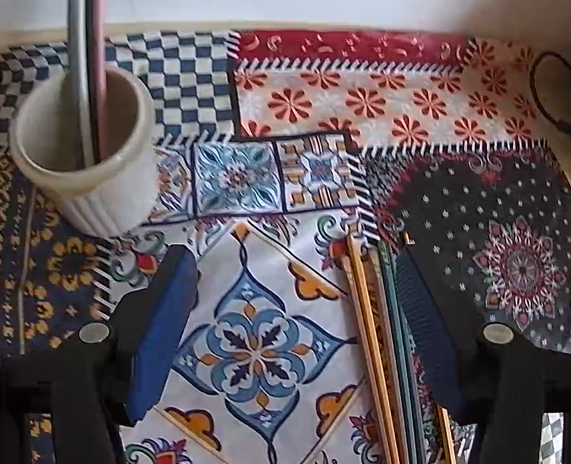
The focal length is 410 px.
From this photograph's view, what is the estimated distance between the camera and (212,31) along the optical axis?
1.033 ft

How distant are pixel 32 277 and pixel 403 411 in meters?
0.281

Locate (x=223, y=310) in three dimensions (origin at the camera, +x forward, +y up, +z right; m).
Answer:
(0.280, -0.055, -0.043)

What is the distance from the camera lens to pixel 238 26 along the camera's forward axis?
322 mm

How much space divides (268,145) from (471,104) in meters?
0.232

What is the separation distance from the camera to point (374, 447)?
257 mm

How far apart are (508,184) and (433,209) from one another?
99 mm

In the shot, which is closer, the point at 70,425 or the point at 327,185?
the point at 70,425

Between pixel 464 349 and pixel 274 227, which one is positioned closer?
pixel 464 349

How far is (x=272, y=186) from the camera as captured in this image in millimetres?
316

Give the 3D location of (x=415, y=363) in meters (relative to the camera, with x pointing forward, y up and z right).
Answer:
(0.285, -0.101, 0.094)

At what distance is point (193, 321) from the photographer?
0.889ft

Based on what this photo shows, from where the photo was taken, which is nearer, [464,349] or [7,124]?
[464,349]

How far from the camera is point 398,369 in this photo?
0.278 metres

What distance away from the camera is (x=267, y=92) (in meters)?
0.355

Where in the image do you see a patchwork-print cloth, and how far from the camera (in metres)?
(257,341), 0.276 metres

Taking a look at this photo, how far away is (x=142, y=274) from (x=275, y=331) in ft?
0.329

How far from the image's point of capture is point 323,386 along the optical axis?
10.64 inches
